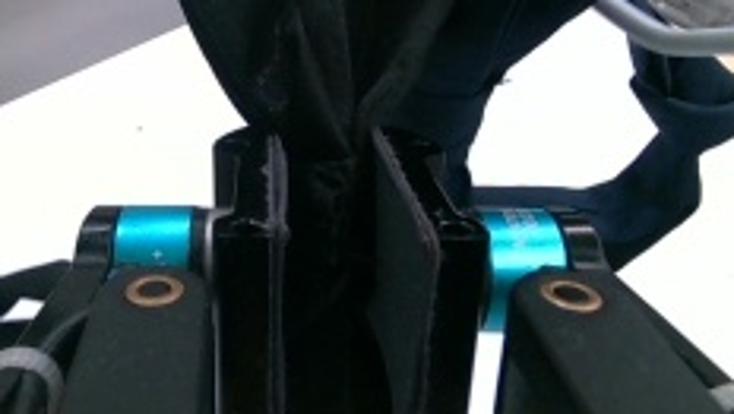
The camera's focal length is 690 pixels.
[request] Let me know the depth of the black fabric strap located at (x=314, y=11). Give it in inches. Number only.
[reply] 3
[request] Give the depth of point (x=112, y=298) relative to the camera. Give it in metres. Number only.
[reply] 0.07
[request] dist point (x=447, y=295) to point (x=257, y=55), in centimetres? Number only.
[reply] 4
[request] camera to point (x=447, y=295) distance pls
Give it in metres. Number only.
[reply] 0.08
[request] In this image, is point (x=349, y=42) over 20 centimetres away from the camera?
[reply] No.
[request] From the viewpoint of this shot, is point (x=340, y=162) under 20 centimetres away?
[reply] Yes.
